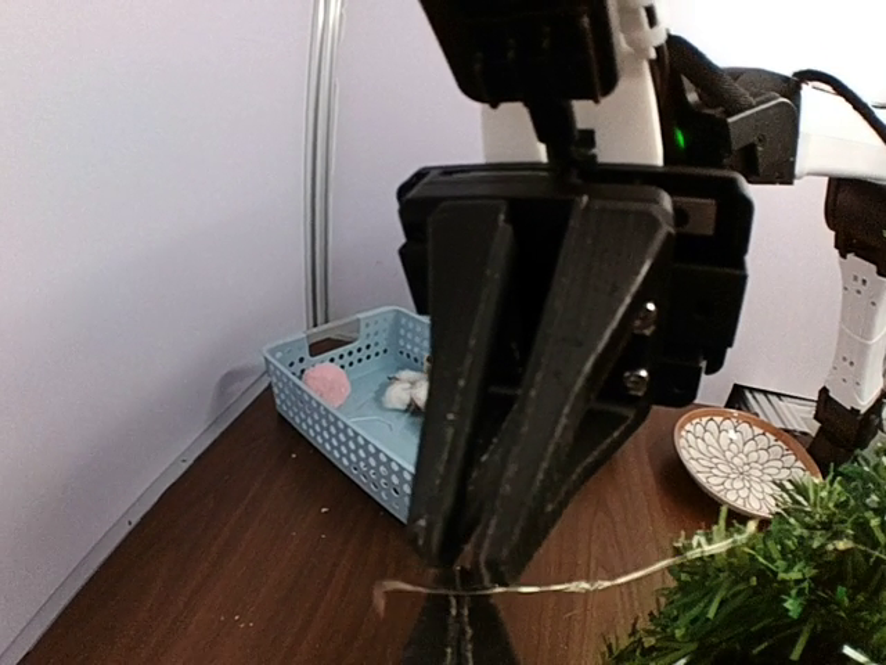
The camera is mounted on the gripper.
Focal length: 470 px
Should the end effector go left or right so it's aligned with the blue basket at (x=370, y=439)?
left
What distance along the pointing axis separates the jaws from the blue basket (centimetres)? Just the number.
25.1
